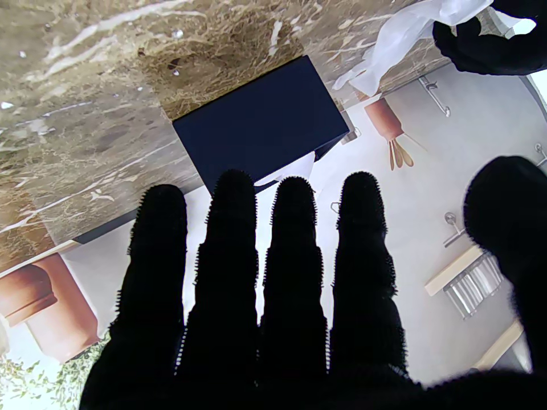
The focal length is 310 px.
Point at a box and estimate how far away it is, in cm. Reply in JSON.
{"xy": [259, 122], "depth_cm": 25.2}
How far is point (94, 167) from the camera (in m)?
0.26
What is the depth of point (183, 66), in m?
0.19
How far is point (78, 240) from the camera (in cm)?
48.7
